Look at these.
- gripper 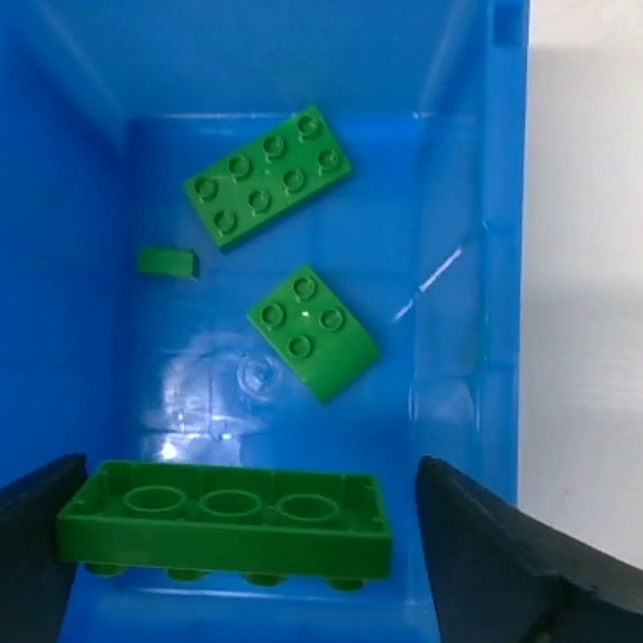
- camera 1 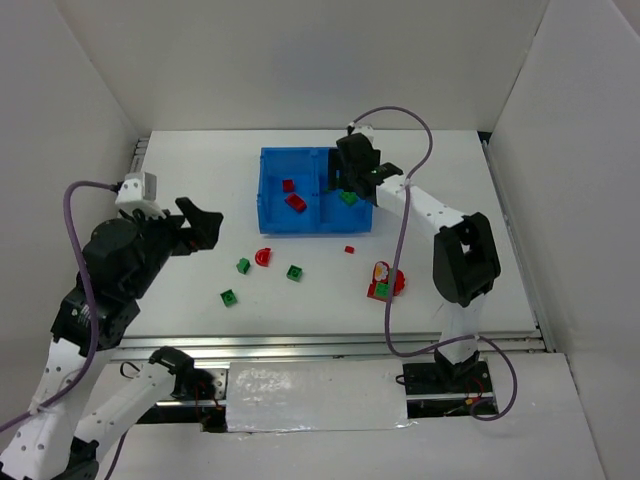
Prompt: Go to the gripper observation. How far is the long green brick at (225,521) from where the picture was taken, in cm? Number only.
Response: 12.0

